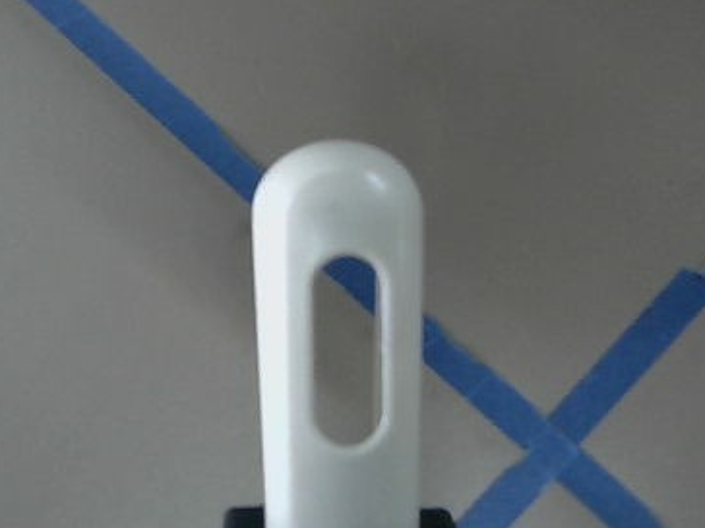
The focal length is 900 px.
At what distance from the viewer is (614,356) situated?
22.6cm

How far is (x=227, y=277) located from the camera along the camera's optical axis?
0.231 m

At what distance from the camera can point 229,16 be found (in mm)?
232

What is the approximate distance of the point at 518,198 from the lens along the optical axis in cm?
22.8

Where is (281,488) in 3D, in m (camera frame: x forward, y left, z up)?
(0.141, 0.011, -0.035)

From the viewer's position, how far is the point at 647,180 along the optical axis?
8.94 inches

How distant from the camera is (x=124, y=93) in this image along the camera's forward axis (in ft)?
0.765

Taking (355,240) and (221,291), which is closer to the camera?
(355,240)

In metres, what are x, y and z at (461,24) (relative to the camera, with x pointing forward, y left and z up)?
(0.230, -0.027, 0.061)

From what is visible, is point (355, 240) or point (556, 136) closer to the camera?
point (355, 240)

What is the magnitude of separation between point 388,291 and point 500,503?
107 millimetres

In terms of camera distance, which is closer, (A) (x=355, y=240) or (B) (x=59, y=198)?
(A) (x=355, y=240)

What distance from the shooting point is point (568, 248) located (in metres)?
0.227

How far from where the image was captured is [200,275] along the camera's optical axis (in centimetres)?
23.1

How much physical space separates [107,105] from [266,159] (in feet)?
0.148

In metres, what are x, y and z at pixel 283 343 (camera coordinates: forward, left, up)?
(0.137, 0.011, -0.012)

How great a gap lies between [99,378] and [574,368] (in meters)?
0.120

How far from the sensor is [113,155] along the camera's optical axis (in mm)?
233

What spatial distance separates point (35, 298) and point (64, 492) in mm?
51

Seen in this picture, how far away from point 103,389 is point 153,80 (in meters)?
0.083

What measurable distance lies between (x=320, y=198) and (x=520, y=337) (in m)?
0.106
